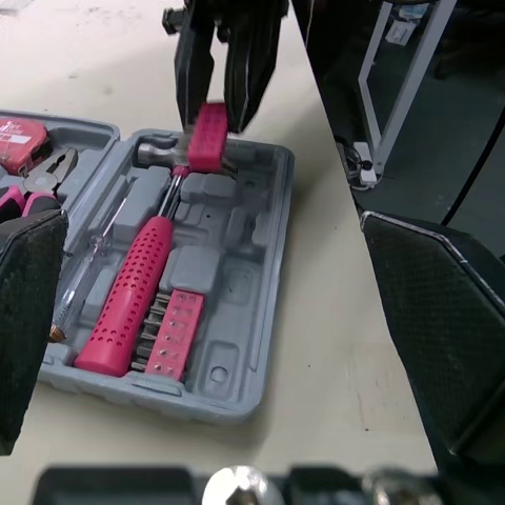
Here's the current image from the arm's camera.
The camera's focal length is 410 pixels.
How about the pink studded grip at x=132, y=287, does it exceed 9.6 millimetres across? Return a boolean.

True

Let me know the depth of the pink studded grip at x=132, y=287. Tell me briefly.

Estimated at 206 millimetres.

